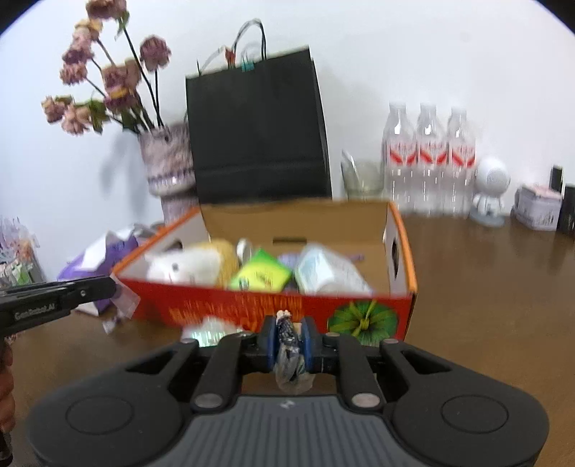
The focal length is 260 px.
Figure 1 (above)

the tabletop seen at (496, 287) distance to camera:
263 millimetres
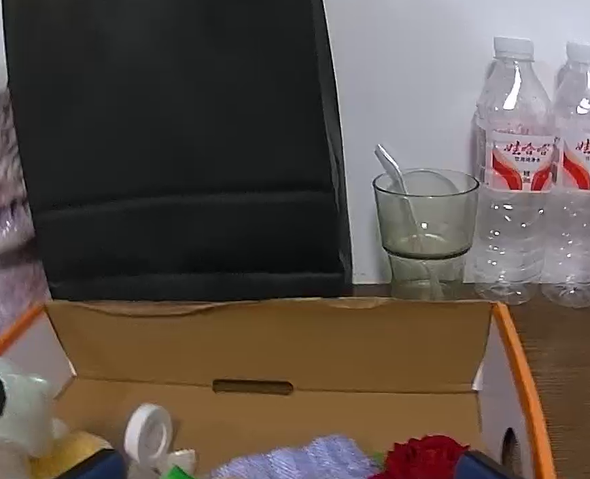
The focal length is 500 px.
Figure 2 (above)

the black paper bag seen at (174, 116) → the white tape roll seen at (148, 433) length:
209 millimetres
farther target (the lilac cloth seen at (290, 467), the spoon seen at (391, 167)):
the spoon
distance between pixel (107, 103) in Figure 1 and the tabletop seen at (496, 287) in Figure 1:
679 millimetres
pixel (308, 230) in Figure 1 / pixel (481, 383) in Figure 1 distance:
377 millimetres
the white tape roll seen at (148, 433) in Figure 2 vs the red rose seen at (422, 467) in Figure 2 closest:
the red rose
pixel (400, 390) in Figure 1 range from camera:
64 millimetres
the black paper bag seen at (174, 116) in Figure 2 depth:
338 millimetres
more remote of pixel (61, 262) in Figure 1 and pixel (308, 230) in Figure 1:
pixel (61, 262) in Figure 1
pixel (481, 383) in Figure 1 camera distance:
52 millimetres
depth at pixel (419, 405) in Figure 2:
301 millimetres
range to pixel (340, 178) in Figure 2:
356 millimetres
